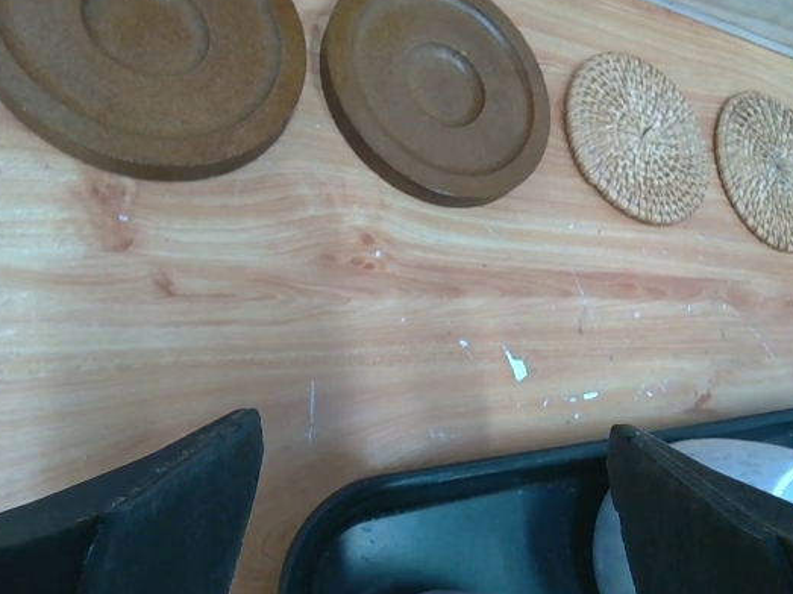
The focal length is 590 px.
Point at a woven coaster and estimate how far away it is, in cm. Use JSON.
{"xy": [636, 141], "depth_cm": 31.3}
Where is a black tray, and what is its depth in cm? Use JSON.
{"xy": [502, 526], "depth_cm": 24.0}
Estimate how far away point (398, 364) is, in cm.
23.5
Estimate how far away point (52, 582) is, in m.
0.069
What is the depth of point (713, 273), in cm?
33.1
